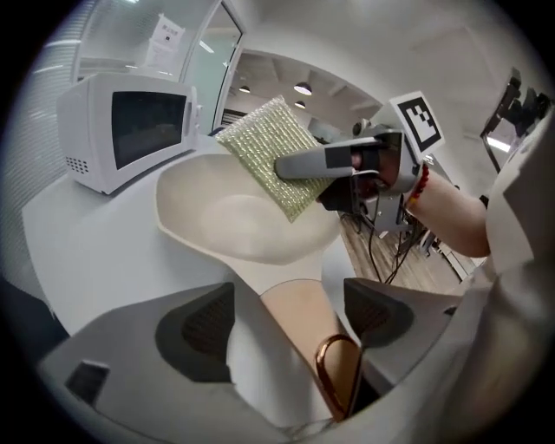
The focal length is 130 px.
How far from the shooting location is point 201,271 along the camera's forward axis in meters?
0.161

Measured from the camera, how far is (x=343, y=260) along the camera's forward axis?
11.14 inches

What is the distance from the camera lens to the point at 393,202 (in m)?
0.120

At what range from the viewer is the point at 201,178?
24.7 centimetres

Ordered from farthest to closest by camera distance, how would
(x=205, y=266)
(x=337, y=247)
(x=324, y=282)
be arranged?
1. (x=337, y=247)
2. (x=324, y=282)
3. (x=205, y=266)

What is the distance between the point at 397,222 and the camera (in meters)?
0.129

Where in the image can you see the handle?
[299, 316]

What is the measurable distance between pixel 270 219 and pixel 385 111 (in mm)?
273

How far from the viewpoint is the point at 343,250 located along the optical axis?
0.310 meters

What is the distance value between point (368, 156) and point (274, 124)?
0.101 metres

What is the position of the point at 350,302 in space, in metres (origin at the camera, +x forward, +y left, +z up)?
(0.072, -0.042, -0.055)

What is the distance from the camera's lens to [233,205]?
29.7 centimetres

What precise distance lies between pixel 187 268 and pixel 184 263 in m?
0.011

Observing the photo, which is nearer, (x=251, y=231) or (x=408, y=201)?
(x=408, y=201)

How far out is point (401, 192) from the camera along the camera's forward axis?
108 millimetres

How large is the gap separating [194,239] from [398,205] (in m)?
0.293

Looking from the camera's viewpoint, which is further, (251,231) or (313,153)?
(251,231)

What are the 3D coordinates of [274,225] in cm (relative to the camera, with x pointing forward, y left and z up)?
(28.7, 2.7, -1.7)
